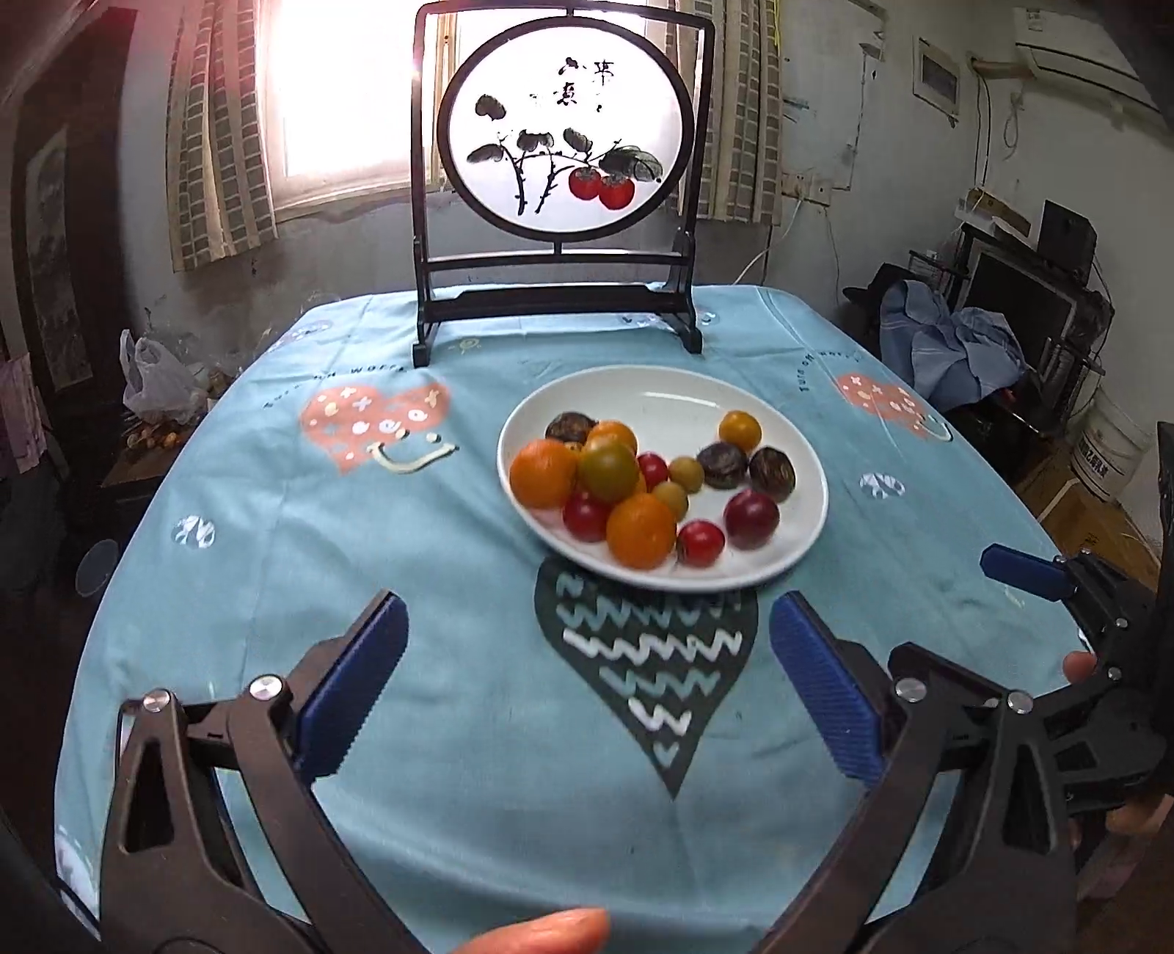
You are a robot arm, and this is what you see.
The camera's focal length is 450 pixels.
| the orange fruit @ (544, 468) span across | 4.1 cm |
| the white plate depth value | 42.8 cm |
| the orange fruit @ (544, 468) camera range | 27.4 cm |
